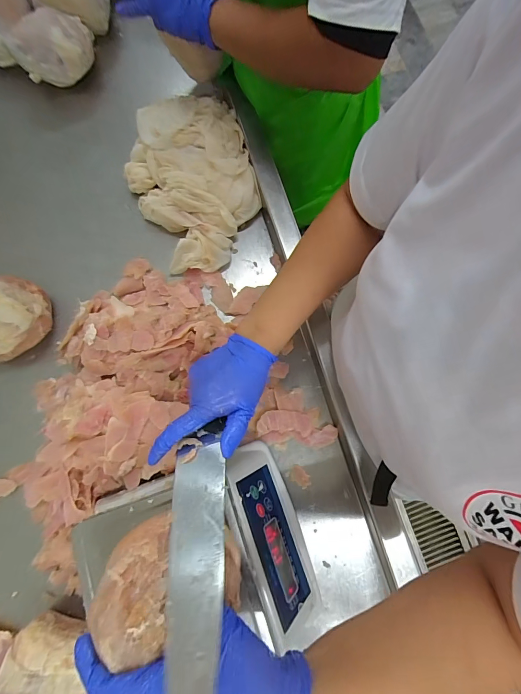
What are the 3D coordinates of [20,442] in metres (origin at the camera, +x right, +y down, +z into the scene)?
(-0.374, 0.148, 0.536)

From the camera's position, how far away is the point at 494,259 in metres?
0.19

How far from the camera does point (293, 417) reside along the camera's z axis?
51.9 cm

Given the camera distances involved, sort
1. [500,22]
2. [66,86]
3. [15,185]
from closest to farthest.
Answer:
[500,22], [15,185], [66,86]

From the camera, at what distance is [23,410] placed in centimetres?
54.8

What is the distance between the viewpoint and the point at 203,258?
0.56 meters

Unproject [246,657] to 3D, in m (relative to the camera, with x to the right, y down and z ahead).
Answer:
(-0.010, 0.217, 0.244)

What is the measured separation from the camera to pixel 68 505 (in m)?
0.48

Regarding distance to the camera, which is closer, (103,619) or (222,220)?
(103,619)

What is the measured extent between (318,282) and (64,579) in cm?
53.8

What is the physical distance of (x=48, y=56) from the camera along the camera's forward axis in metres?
0.63

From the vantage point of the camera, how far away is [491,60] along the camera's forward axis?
18.0 cm

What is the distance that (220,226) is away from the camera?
1.854ft

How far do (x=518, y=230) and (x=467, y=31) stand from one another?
0.13 metres

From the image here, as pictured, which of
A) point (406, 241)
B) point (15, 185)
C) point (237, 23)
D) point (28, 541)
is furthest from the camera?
point (15, 185)

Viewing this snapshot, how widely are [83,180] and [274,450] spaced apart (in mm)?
584

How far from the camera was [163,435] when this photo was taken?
350mm

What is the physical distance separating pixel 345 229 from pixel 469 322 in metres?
0.20

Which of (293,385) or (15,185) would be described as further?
(15,185)

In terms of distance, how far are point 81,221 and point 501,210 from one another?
0.62m

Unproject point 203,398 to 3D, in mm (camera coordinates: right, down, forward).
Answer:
(-59, 53, 359)

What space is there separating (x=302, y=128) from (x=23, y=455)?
2.427ft

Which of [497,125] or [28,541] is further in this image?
[28,541]
